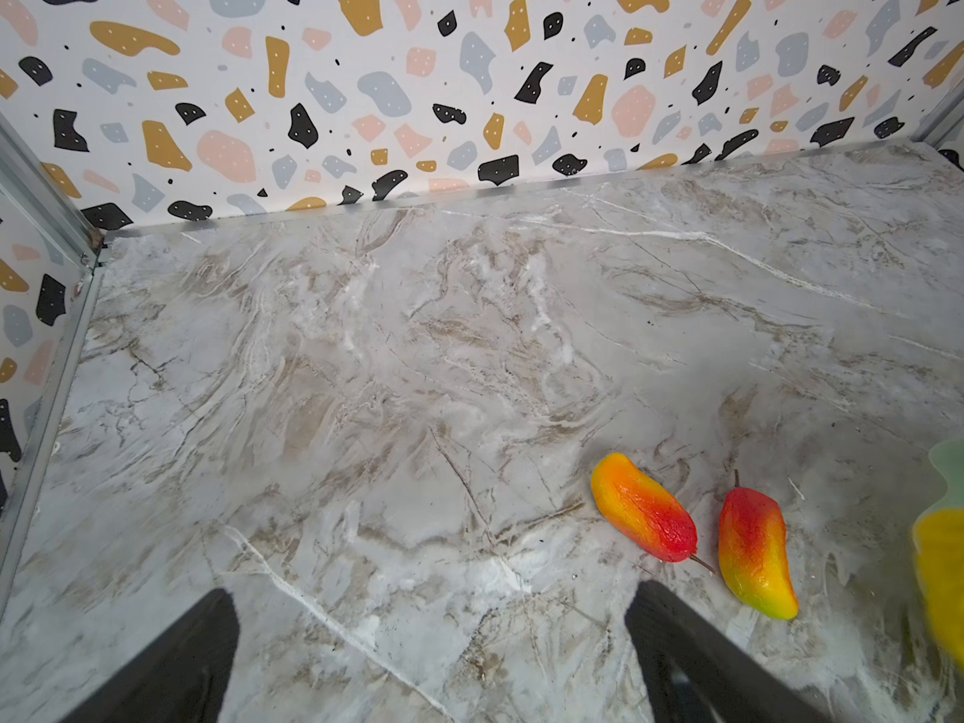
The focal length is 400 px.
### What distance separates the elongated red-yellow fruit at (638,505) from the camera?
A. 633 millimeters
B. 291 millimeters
B

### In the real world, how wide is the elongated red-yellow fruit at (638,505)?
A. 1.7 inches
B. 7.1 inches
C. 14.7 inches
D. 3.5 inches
A

